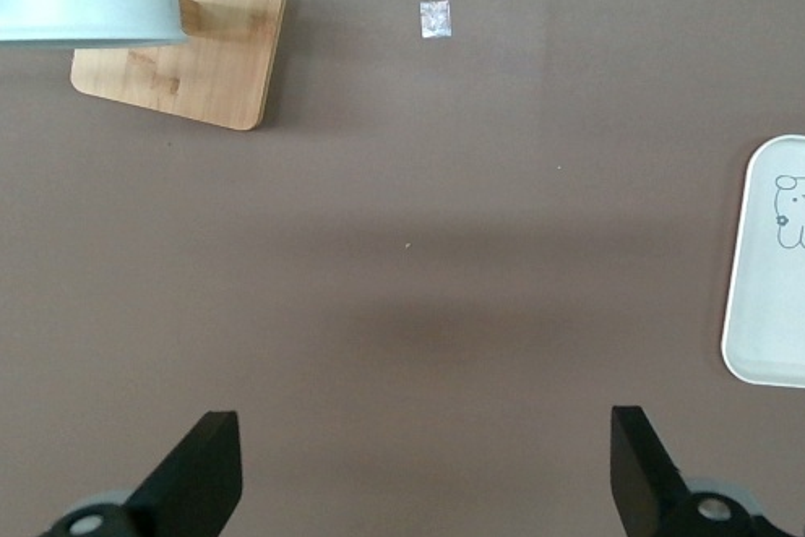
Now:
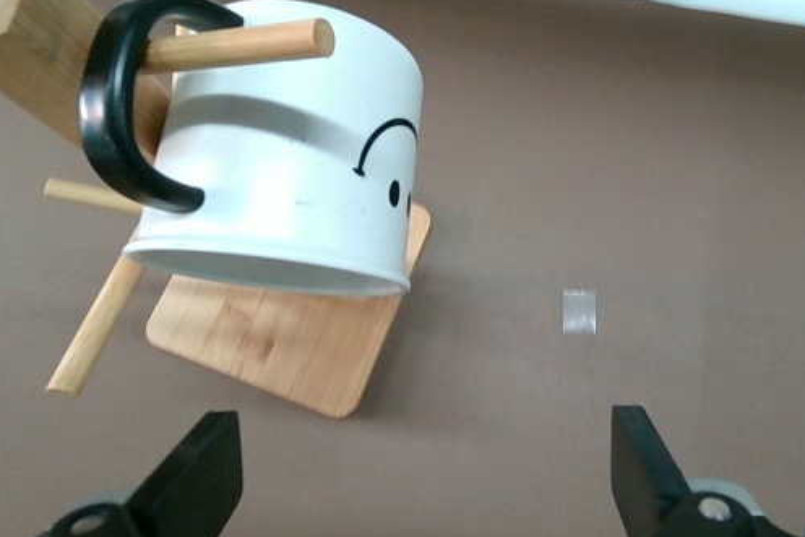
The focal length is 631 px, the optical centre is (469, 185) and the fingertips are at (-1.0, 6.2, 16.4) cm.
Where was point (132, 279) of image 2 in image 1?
out of view
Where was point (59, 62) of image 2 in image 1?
out of view
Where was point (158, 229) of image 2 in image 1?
out of view
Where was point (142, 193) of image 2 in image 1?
out of view
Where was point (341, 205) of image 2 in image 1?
out of view
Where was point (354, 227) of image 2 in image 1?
[103, 5]
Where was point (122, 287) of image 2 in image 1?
out of view
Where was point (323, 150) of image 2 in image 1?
out of view
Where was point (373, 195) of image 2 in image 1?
out of view
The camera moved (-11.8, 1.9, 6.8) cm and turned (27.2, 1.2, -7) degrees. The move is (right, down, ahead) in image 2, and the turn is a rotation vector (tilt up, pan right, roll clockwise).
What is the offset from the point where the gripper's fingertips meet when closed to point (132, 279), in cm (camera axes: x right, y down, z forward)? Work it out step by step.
Same point in image 1: out of view, so can't triangulate
Estimated depth ≈ 22.7 cm
Right of the camera = (x − centre x) × depth / focal length = (132 − 469) × 22.7 / 631 = -12.1 cm
Down from the camera = (y − centre y) × depth / focal length = (279 − 185) × 22.7 / 631 = 3.4 cm
From the fingertips = (right, down, depth) − fingertips = (-12.1, 3.4, 22.7) − (-1.0, 6.2, 16.4) = (-11.1, -2.8, 6.3) cm
Between the fingers? no
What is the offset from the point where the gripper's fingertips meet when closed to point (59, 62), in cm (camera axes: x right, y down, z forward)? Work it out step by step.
Same point in image 1: out of view, so can't triangulate
Estimated depth ≈ 16.6 cm
Right of the camera = (x − centre x) × depth / focal length = (59 − 469) × 16.6 / 631 = -10.8 cm
Down from the camera = (y − centre y) × depth / focal length = (62 − 185) × 16.6 / 631 = -3.2 cm
From the fingertips = (right, down, depth) − fingertips = (-10.8, -3.2, 16.6) − (-1.0, 6.2, 16.4) = (-9.8, -9.4, 0.2) cm
Between the fingers? no
